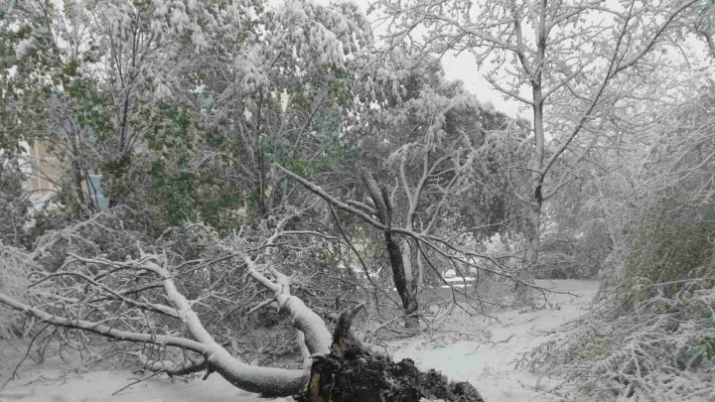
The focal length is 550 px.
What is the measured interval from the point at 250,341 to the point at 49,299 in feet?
6.50

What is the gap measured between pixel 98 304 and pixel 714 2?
5.87 meters

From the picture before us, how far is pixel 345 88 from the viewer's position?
9.02 m

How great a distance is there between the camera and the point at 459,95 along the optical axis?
9836 mm

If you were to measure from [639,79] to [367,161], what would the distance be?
561 centimetres

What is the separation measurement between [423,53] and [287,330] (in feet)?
17.6

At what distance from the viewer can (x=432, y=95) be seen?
9.86 m

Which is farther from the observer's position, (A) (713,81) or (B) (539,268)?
(B) (539,268)

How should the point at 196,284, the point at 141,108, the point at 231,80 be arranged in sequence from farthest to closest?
the point at 231,80
the point at 141,108
the point at 196,284

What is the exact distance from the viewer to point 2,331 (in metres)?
4.37

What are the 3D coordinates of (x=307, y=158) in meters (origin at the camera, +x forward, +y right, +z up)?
(9.91, -0.90, 0.77)

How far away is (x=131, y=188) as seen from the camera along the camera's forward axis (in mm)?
7820

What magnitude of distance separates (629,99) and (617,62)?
4205 mm

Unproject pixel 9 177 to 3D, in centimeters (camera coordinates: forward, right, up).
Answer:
(742, -469, 32)

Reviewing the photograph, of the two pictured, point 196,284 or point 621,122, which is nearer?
point 196,284

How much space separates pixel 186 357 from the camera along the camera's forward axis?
4000mm

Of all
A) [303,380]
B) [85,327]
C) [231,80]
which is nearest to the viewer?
[303,380]

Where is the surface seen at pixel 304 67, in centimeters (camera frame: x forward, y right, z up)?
(911, -88, 220)

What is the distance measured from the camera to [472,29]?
8.94 metres

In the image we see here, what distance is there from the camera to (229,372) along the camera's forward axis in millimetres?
3436

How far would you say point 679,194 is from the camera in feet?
14.5

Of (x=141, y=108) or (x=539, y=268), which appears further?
(x=539, y=268)

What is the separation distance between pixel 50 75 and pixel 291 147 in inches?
144
